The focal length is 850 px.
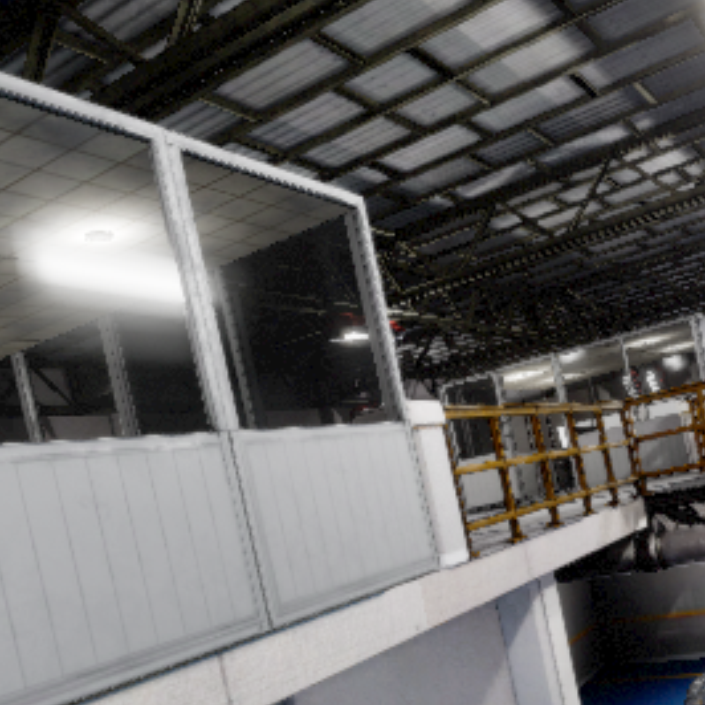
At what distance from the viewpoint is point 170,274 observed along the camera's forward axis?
311 inches

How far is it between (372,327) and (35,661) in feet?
12.6

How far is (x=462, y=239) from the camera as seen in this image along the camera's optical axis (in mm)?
15850

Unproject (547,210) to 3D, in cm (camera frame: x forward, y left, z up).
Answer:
(1503, -343, 235)

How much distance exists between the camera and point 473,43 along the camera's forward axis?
9.28 m

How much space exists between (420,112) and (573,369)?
457 inches

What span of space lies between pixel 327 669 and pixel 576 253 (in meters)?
14.5

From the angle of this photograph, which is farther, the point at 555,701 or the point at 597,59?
the point at 597,59

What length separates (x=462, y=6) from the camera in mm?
8608

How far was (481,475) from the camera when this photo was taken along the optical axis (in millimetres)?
18289

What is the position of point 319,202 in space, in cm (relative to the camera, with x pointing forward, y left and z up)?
(682, 20, 106)

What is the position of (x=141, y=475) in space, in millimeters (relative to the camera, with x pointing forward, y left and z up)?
(4555, 1066, -670)

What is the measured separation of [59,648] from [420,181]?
32.4ft

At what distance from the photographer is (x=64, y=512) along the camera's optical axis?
414 centimetres

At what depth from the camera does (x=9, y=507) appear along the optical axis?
3.94m

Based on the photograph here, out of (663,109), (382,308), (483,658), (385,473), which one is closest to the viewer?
(385,473)

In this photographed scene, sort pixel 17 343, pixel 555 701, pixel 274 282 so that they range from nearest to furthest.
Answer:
pixel 555 701 < pixel 17 343 < pixel 274 282

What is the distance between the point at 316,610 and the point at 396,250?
11080mm

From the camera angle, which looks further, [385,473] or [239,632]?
[385,473]

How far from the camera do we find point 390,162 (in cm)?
1192

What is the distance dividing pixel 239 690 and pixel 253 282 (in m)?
12.0

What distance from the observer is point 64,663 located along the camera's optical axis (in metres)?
3.88

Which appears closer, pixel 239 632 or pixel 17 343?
pixel 239 632
